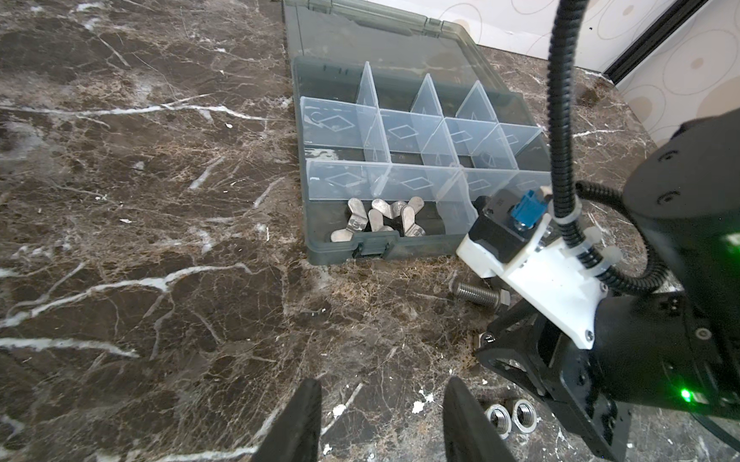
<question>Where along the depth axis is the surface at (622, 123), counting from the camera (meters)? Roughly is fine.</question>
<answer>Looks like 0.54 m.</answer>
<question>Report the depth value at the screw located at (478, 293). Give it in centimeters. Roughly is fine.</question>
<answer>Its depth is about 27 cm.</answer>
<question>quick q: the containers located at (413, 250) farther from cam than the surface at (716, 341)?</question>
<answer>Yes</answer>
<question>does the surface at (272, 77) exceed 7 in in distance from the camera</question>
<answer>Yes</answer>
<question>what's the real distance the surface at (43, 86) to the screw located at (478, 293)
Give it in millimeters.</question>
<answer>I'd say 423 mm.</answer>
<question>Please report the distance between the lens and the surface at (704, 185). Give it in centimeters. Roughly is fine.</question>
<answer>Looks like 9 cm.</answer>
